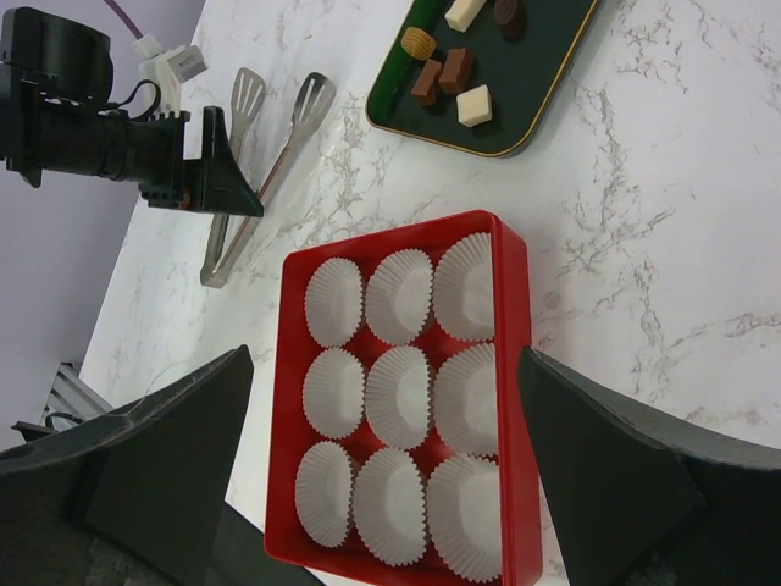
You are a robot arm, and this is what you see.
**Question:** How broad is the cream cube at (472, 103)? (Unit: millimeters) Use a full sentence.
**Answer:** The real width of the cream cube at (472, 103) is roughly 28 millimeters.

**Question:** The dark chocolate at (459, 64) — depth? (Unit: millimeters) Use a full sentence.
**Answer:** Looking through the camera, the dark chocolate at (459, 64) is about 417 millimeters away.

